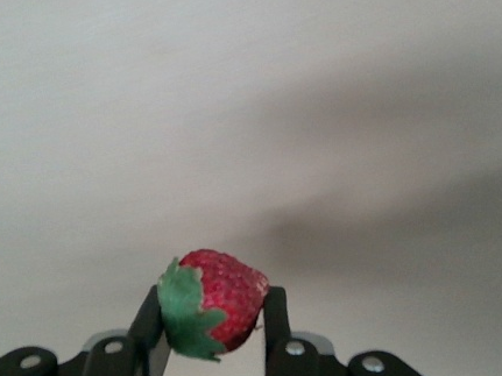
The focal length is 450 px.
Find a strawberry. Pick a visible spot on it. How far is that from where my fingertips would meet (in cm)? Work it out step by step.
Where the fingertips would meet: at (219, 312), depth ~ 16.4 cm
Strawberry: at (211, 295), depth ~ 13.4 cm
Forward = object depth - fingertip depth = 13.4 - 16.4 = -3.0 cm
Right of the fingertips ~ 0.0 cm
Down from the fingertips ~ -1.6 cm
Total distance = sqrt(forward**2 + right**2 + down**2) = sqrt((-3.0)**2 + 0.0**2 + (-1.6)**2) = 3.4 cm
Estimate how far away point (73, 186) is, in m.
0.224
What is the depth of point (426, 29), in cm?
19.0
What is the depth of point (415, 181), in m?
0.203
